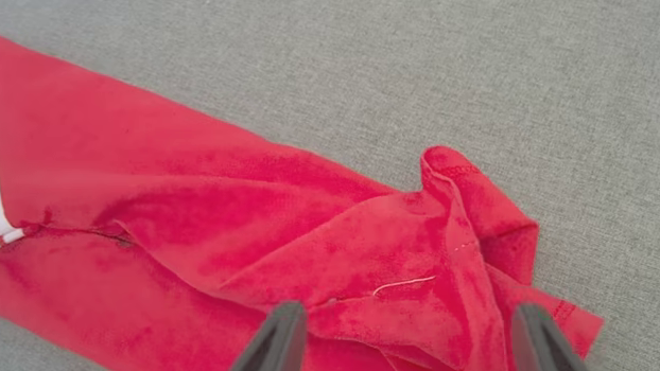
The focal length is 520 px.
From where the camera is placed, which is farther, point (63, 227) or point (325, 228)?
point (63, 227)

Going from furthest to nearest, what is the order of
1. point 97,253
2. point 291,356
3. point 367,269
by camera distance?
point 97,253 > point 367,269 > point 291,356

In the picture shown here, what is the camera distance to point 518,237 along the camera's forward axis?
21.6 centimetres

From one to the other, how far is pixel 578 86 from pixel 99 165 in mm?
254

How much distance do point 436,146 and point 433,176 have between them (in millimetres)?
21

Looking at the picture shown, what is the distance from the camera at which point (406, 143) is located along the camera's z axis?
10.57 inches

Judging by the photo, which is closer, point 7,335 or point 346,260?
point 346,260

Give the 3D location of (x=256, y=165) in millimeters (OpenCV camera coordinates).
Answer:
(-36, -9, 270)

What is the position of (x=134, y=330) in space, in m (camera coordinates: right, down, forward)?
(-0.089, 0.067, 0.250)

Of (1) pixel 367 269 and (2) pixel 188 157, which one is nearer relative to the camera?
(1) pixel 367 269

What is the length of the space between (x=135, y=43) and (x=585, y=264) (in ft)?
1.01

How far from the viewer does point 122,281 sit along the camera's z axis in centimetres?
26.2

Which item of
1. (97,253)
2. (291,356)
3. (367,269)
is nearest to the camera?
(291,356)

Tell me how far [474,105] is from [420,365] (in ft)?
0.46

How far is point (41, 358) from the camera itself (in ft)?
0.93

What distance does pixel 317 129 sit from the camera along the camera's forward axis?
28.9 cm

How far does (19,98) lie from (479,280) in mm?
296

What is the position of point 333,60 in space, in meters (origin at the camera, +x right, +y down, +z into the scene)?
(0.003, -0.071, 0.311)

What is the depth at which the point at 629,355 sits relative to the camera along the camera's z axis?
19.4cm

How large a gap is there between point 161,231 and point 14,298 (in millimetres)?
90

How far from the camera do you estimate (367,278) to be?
0.20m

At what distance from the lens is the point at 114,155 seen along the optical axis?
0.982ft

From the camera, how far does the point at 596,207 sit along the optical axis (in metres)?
0.23
